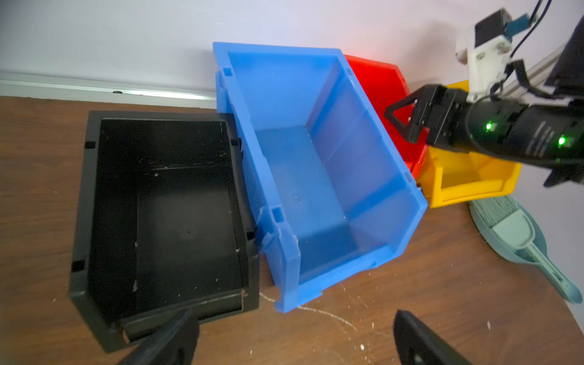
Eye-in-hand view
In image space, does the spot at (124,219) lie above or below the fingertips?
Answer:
above
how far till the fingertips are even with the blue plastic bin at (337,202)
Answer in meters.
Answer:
about 0.220 meters
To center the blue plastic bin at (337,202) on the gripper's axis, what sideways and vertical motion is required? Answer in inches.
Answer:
2.8 inches right, 2.4 inches down
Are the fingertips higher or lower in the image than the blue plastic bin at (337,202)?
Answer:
lower
